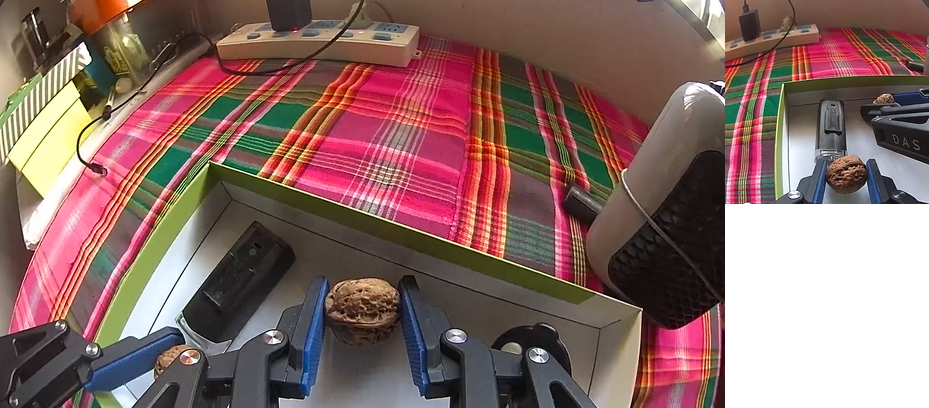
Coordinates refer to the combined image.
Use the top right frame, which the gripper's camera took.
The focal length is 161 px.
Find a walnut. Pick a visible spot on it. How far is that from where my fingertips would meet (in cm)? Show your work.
Where the fingertips would meet: pixel (845, 164), depth ~ 13.1 cm
Walnut: pixel (846, 177), depth ~ 10.1 cm
Ahead = object depth - fingertip depth = 10.1 - 13.1 = -3.0 cm
Right of the fingertips ~ 0.1 cm
Down from the fingertips ~ 0.1 cm
Distance = sqrt(ahead**2 + right**2 + down**2) = sqrt((-3.0)**2 + 0.1**2 + 0.1**2) = 3.0 cm
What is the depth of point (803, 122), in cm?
16.6
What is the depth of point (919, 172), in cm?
13.8
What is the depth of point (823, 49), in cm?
29.0
